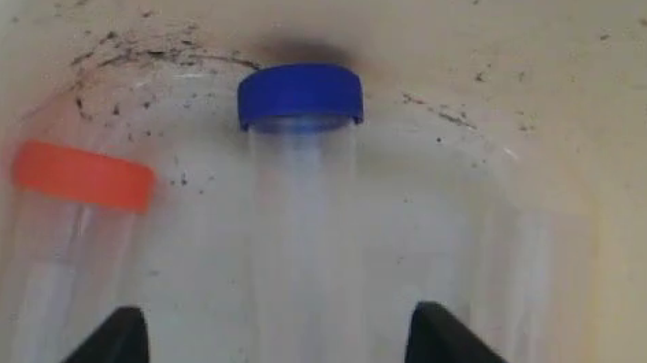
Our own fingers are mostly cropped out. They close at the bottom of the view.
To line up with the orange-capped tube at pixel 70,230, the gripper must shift left.
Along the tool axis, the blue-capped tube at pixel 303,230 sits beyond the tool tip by 0.069 m.
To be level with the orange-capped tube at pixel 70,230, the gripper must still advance 0.068 m.
